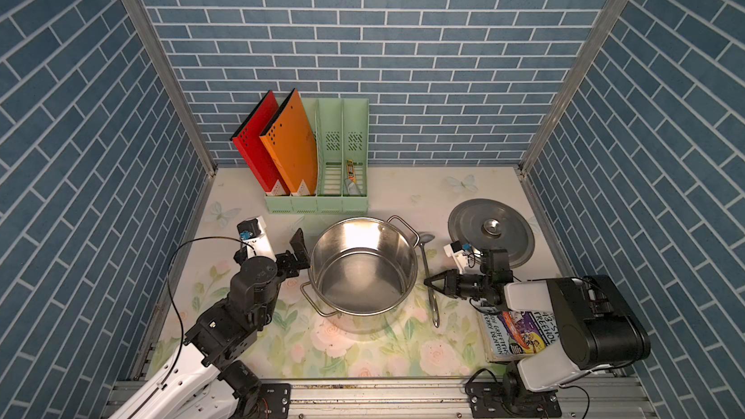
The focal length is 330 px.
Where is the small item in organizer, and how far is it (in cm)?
(353, 187), 114.7 cm
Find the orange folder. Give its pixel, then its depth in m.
(290, 139), 0.909 m
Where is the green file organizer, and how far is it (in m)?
(342, 128), 1.125 m
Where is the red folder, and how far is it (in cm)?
(247, 136), 90.6 cm
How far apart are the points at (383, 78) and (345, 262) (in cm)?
55.7
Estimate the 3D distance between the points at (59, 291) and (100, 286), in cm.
10.3
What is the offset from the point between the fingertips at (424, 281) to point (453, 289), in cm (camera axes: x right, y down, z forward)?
4.9, -0.7, -9.6
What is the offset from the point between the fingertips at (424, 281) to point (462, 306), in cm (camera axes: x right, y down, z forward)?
10.1, 6.6, -0.8
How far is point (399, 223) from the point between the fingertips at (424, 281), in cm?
18.5
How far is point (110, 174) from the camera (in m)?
0.753
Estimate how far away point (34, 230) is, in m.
0.574
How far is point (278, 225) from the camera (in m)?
1.072
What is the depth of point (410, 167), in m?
1.264
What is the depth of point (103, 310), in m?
0.728
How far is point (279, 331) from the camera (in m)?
0.853
